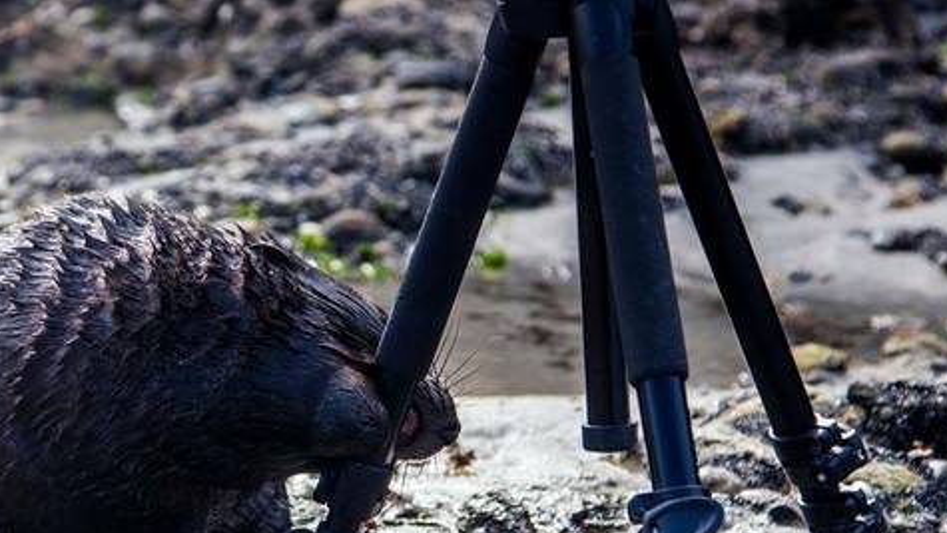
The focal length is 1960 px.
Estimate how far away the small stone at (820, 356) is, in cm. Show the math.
Endpoints: (794, 358), (848, 355)
Real size ≈ 17.8 cm
Size in the image = sqrt((848 - 794)^2 + (358 - 355)^2) = 54 px
Depth = focal length * real size / size in the image = 1960 * 17.8 / 54 = 646.1 cm
